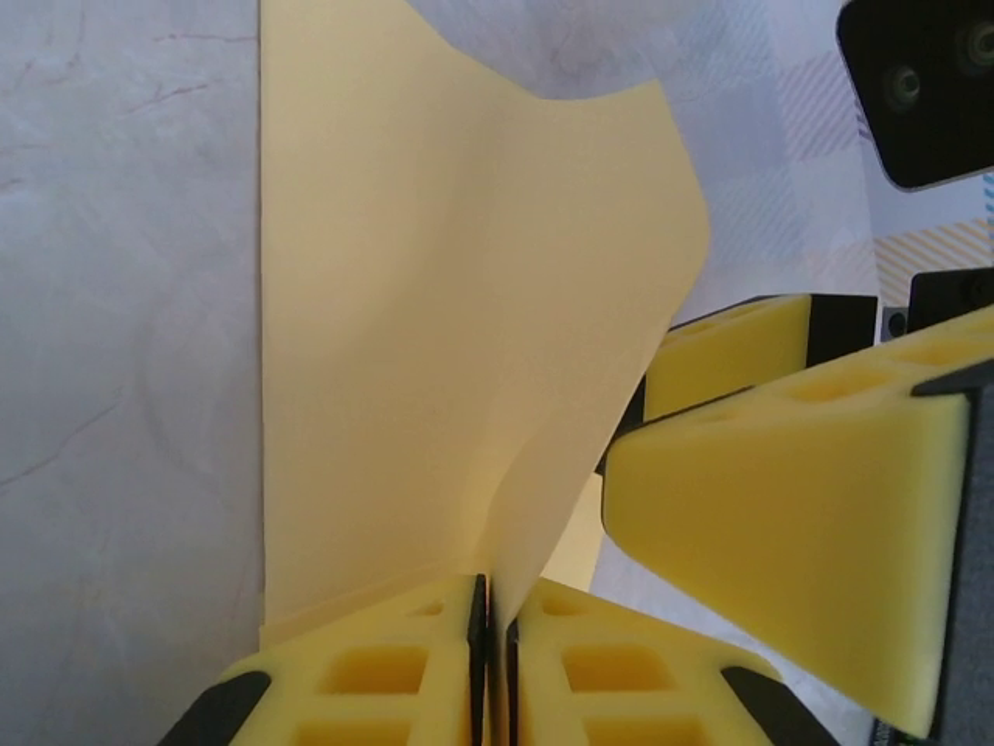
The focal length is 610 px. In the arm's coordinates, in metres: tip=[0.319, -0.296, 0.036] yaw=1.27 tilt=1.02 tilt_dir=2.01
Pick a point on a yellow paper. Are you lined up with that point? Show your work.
Yellow paper: pixel (485, 249)
Going straight down, the gripper lands at: (493, 605)
Error right in the picture ≈ 0.017 m
Error up in the picture ≈ 0.065 m
Picture right, in the arm's axes = (cos(yaw), sin(yaw)) = (cos(1.27), sin(1.27)) = (0.296, 0.955)
Picture up, in the arm's axes = (-sin(yaw), cos(yaw)) = (-0.955, 0.296)
Move = error right · picture right + error up · picture up = 0.017 · (0.296, 0.955) + 0.065 · (-0.955, 0.296) = (-0.057, 0.035) m
Goal = tip + move = (0.319, -0.296) + (-0.057, 0.035) = (0.262, -0.261) m
Distance to move = √((-0.057)² + 0.035²) = 0.067 m
Lined up (within 0.02 m)? 0.067 ≥ 0.02, so no
